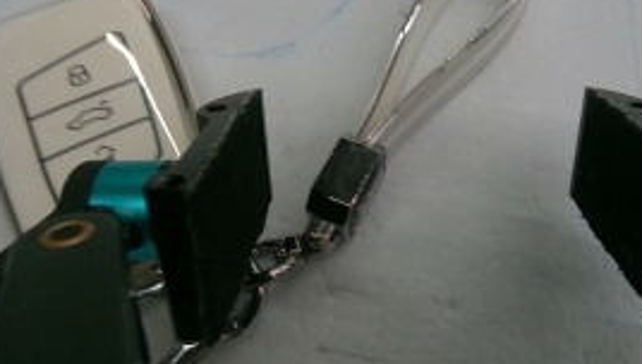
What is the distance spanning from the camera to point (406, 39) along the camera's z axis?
4.49 inches

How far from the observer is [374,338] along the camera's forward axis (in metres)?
0.098

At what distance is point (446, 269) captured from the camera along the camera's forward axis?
101 millimetres

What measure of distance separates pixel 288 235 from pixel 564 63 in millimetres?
76

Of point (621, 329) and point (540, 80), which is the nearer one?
point (621, 329)

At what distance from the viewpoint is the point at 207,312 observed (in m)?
0.068

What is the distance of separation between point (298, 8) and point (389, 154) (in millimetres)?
49

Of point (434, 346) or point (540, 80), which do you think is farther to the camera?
point (540, 80)

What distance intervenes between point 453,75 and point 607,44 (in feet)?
0.145

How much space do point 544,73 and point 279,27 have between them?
66mm

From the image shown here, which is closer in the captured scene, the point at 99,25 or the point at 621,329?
the point at 621,329

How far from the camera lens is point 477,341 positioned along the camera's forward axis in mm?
95

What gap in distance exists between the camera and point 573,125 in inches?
4.38

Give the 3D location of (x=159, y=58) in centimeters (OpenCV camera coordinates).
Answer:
(-3.3, -2.6, 11.1)

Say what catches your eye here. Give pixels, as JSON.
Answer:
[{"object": "shiny metal loop strap", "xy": [461, 37]}]

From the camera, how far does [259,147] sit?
3.48 inches

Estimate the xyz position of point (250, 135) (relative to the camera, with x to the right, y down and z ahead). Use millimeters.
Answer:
(-11, -7, 83)

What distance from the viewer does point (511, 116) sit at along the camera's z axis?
114 mm
